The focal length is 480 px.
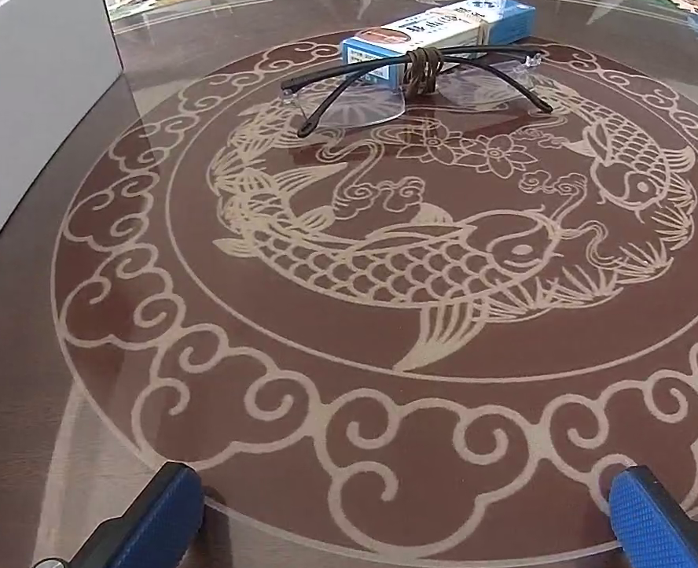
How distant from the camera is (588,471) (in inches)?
4.18

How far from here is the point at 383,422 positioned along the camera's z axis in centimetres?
12.2

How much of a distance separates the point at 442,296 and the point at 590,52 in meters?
0.257

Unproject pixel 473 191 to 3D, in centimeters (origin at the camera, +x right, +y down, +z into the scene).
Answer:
(4.7, -3.6, 18.1)

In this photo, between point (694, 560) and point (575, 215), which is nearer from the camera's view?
point (694, 560)

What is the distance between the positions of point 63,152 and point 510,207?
24.6 cm

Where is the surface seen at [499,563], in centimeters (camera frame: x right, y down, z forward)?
(3.4, 6.4, 9.4)

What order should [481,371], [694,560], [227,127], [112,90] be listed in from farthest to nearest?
[112,90] → [227,127] → [481,371] → [694,560]

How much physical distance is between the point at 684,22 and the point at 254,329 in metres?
0.537

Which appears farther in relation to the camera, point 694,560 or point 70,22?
point 70,22

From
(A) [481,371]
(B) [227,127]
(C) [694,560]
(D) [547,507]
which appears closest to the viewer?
(C) [694,560]

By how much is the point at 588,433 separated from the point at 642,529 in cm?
3.5

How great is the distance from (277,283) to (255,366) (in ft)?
0.103

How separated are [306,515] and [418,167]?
0.459ft

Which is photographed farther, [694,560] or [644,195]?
[644,195]

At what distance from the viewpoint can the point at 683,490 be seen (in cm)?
9.7

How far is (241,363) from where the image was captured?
138 millimetres

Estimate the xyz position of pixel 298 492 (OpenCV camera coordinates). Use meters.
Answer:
(-0.013, 0.051, 0.111)

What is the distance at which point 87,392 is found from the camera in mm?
136

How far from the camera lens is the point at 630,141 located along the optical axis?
0.204 m

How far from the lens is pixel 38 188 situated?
22.3cm

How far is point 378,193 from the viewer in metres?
0.183

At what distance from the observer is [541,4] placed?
14.24 inches
